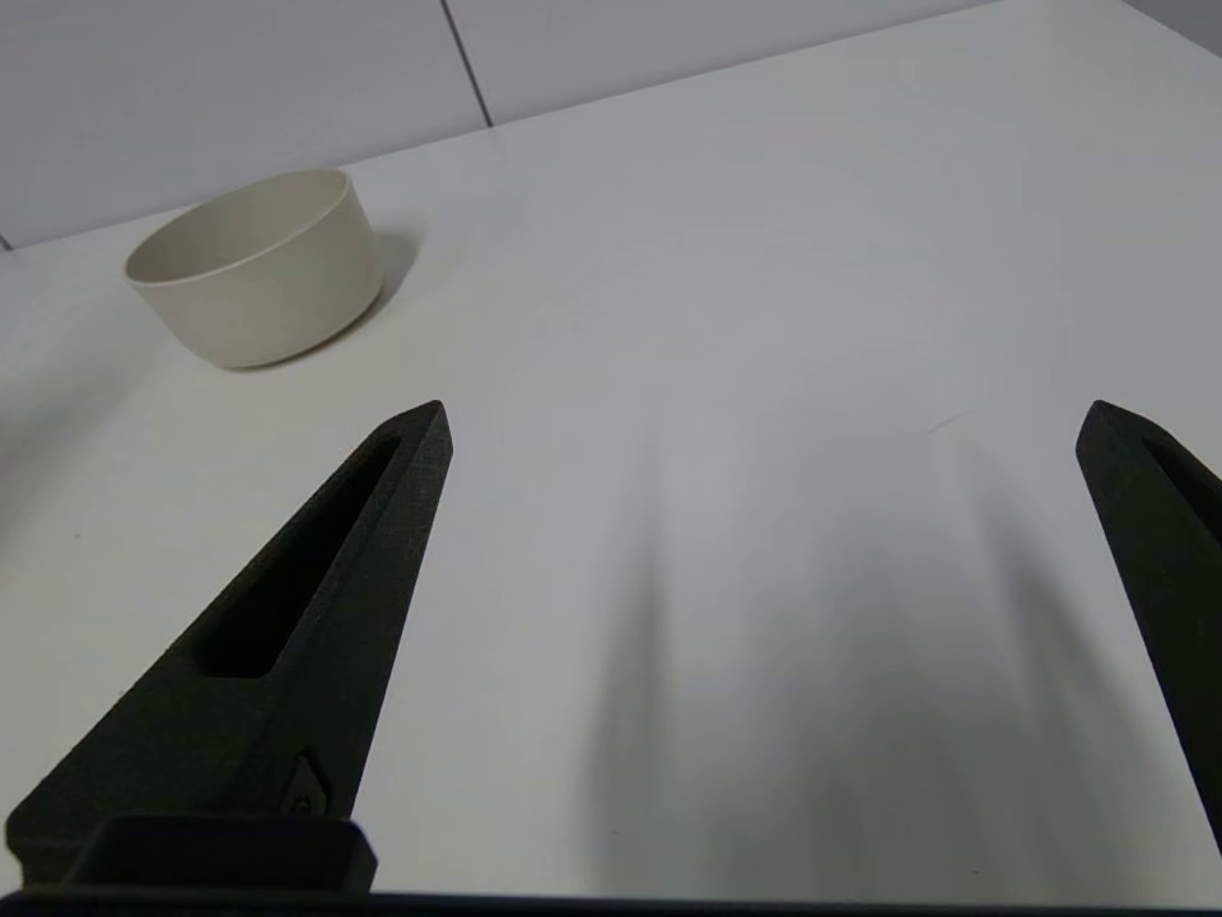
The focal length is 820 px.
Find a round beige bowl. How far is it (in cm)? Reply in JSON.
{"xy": [256, 271], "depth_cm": 36.2}
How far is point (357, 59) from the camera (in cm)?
56.5
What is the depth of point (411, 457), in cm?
11.7
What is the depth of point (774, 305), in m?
0.36
